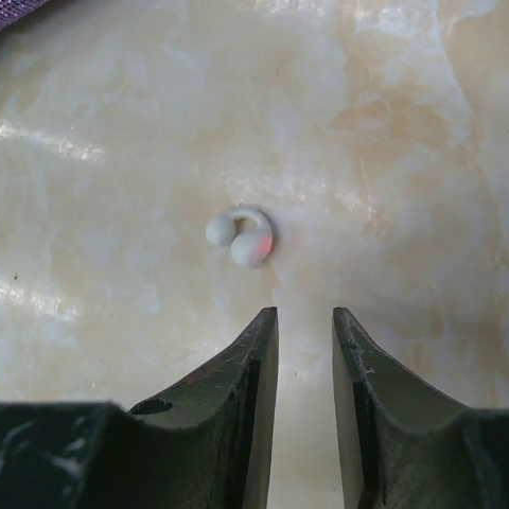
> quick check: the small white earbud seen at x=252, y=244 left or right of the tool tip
I'd say left.
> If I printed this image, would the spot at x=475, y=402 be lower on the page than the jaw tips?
Yes.
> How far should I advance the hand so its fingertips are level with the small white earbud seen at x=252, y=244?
1.6 in from the fingertips.
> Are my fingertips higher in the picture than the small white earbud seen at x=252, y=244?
No.
